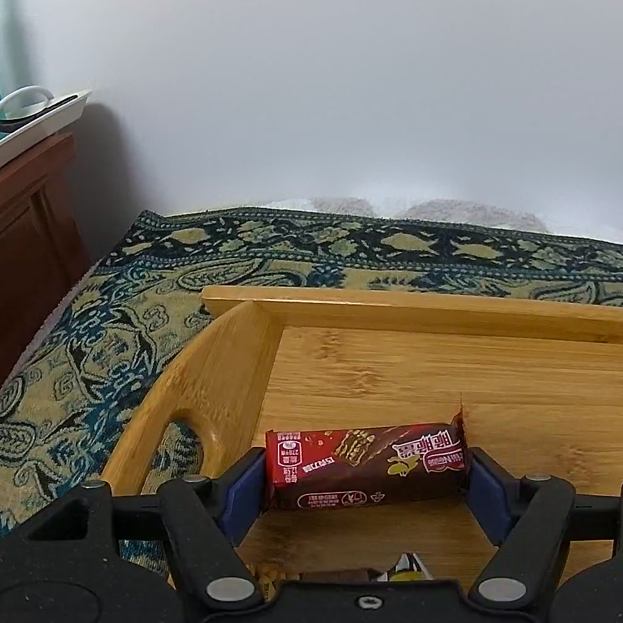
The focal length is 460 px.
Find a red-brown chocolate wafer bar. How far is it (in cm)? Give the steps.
Position in the image: (365, 468)
Opposite edges: (265, 474), (465, 453)
Span in the image = sqrt((465 - 265)^2 + (474 - 453)^2) = 201 px
Real span: about 6.0 cm
Distance = focal length * real span / span in the image = 460 * 6.0 / 201 = 13.7 cm
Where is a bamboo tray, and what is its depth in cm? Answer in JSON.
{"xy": [494, 319], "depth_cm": 22.0}
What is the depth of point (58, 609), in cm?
4.6
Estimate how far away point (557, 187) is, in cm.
37.6
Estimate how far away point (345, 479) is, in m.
0.13
